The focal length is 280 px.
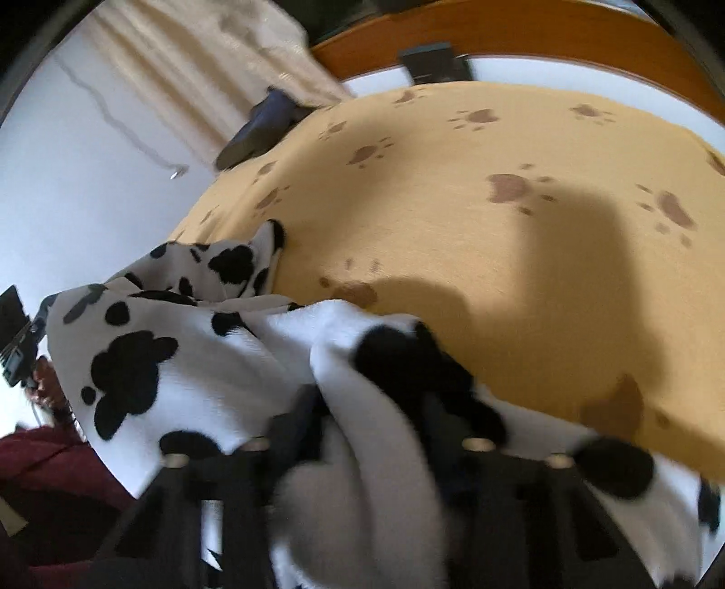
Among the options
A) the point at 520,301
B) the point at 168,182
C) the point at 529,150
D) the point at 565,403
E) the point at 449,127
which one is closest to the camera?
the point at 565,403

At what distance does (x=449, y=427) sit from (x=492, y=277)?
112 mm

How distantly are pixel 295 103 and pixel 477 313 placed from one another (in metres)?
0.689

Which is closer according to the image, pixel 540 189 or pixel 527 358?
pixel 527 358

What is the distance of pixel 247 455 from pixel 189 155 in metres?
1.511

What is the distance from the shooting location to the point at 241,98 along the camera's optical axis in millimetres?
653

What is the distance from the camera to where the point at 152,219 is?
1027mm

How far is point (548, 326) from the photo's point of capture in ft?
0.417

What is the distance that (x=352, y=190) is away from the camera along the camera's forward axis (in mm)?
270

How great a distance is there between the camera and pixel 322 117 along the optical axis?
491 mm

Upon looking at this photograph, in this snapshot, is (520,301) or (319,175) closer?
(520,301)

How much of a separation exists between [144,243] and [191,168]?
1.444ft

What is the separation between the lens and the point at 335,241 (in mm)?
237

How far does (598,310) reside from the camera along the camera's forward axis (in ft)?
0.377

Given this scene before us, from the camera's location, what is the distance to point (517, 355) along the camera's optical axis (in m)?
0.129

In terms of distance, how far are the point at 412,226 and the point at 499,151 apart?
12.4cm

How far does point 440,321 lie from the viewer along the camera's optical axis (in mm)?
159

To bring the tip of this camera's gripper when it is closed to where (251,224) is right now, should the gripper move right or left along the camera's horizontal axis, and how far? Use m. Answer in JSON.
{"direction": "left", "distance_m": 0.155}

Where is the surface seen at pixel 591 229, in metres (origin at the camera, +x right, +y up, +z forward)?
(0.152, 0.057, 0.135)

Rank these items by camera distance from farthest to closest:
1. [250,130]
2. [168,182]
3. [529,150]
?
[168,182] → [250,130] → [529,150]

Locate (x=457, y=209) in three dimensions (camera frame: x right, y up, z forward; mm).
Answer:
(71, 80, 192)

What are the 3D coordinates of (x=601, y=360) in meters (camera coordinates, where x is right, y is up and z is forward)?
(0.123, -0.023, 0.104)

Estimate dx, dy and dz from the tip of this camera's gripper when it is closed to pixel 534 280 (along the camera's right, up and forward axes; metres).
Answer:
(0.099, 0.057, 0.013)

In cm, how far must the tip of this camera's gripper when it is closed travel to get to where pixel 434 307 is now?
6.8

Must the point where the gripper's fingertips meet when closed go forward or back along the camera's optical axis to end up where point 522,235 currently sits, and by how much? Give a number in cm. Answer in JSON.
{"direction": "forward", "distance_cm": 2.9}

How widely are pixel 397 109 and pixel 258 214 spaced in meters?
0.270
